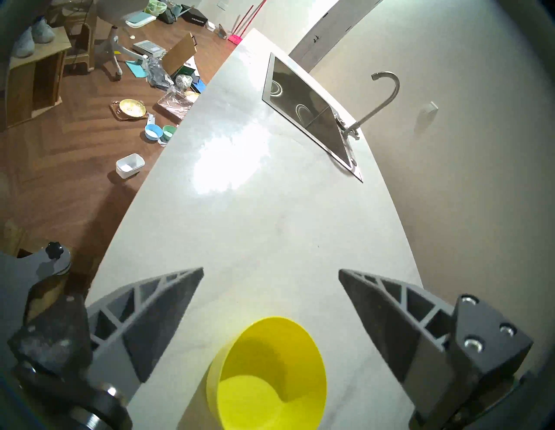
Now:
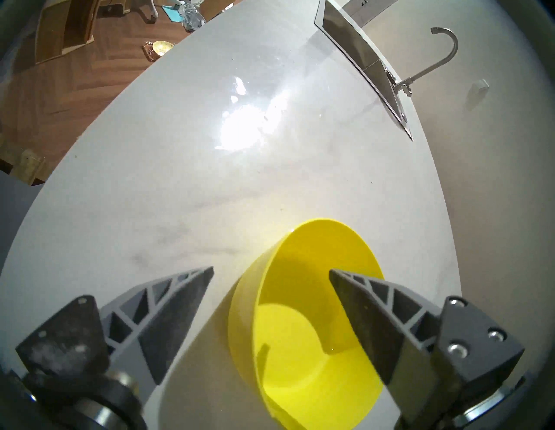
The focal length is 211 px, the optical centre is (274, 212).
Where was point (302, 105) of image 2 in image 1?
[251, 199]
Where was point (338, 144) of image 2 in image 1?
[286, 222]
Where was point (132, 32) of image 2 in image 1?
[98, 91]
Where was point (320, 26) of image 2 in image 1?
[268, 100]
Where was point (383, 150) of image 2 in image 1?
[331, 207]
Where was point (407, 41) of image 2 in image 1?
[358, 75]
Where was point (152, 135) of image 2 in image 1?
[138, 274]
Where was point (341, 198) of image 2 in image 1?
[290, 272]
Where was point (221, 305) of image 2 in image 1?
[202, 383]
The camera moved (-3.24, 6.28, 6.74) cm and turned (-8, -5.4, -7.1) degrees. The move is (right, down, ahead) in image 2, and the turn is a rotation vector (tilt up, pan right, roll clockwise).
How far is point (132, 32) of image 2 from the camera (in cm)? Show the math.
Same point in image 1: (98, 91)
Lens distortion: too large to triangulate
Depth ≈ 109.0 cm
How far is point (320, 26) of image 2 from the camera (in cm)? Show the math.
Same point in image 1: (268, 100)
Lens distortion: too large to triangulate
Depth ≈ 42.3 cm
